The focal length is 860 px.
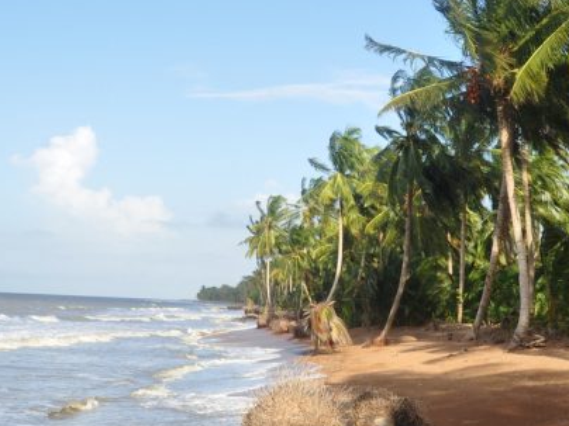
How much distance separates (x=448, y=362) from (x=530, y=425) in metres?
8.72

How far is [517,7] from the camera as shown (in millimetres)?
21116

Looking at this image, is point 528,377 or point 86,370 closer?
point 528,377

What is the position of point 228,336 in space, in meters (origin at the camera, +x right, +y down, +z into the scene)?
(-3.16, 7.13, 48.68)

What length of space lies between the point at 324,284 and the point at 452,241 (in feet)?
61.6

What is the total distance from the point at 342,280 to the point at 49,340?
18781 millimetres

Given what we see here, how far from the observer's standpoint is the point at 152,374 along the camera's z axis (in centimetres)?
2374

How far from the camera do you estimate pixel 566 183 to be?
37203 millimetres

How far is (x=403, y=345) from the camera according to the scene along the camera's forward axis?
90.6ft

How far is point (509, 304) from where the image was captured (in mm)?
30267

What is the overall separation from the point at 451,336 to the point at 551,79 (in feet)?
34.4

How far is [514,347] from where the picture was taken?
1963 centimetres

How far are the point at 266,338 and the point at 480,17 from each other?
27.8 meters

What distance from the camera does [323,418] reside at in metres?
8.82

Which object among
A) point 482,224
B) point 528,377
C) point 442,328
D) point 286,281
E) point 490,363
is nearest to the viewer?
point 528,377

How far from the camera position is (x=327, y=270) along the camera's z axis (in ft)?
178

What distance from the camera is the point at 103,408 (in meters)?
16.2

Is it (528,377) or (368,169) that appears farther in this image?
(368,169)

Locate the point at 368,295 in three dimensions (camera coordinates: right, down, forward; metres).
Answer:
(4.03, 4.01, 40.77)

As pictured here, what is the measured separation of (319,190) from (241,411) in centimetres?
3581

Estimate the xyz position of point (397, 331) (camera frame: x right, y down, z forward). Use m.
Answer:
(4.86, 5.07, 36.15)

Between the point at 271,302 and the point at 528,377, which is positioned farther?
the point at 271,302

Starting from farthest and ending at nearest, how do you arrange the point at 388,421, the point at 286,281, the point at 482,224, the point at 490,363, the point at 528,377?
the point at 286,281, the point at 482,224, the point at 490,363, the point at 528,377, the point at 388,421
